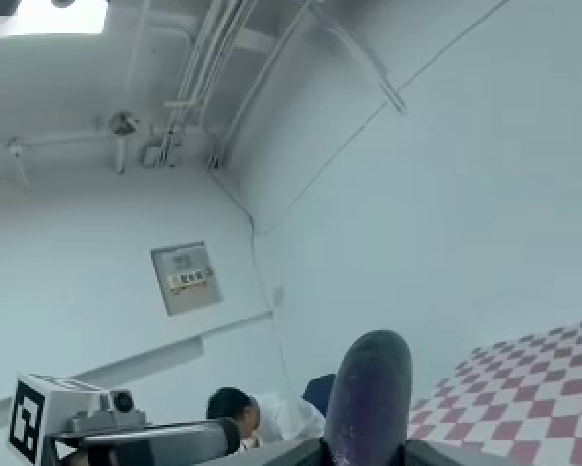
closest between the point at x=291, y=374 and the point at x=262, y=400 = the point at x=262, y=400
further back: the point at x=447, y=61 or the point at x=160, y=201 = the point at x=160, y=201
range to the point at x=134, y=107 = 7 ft
range the point at x=488, y=309 to the point at x=134, y=107 = 9 ft
the point at x=488, y=309 range from camera = 4 ft
the point at x=225, y=234 z-depth = 9 ft
